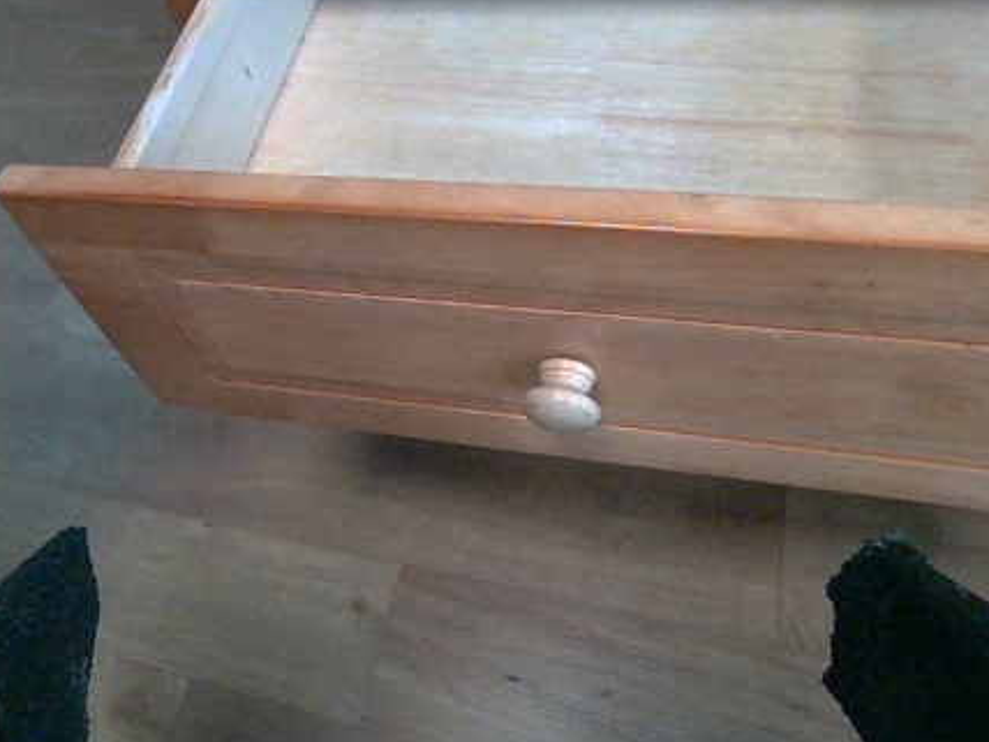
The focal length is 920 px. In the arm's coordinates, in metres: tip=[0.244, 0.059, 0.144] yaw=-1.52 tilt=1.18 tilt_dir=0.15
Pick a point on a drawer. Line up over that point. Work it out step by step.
Drawer: pixel (564, 343)
Spot straight below the gripper: below the picture
Error right in the picture ~ 0.018 m
Error up in the picture ~ 0.132 m
Picture right, in the arm's axes = (cos(yaw), sin(yaw)) = (cos(-1.52), sin(-1.52)) = (0.051, -0.999)
Picture up, in the arm's axes = (-sin(yaw), cos(yaw)) = (0.999, 0.051)
Move = error right * picture right + error up * picture up = 0.018 * (0.051, -0.999) + 0.132 * (0.999, 0.051) = (0.133, -0.011) m
New position = tip + move = (0.244, 0.059) + (0.133, -0.011) = (0.377, 0.048) m
Length of the move = sqrt(0.133**2 + (-0.011)**2) = 0.133 m
Lined up already (within 0.02 m)? 0.133 >= 0.02, so no
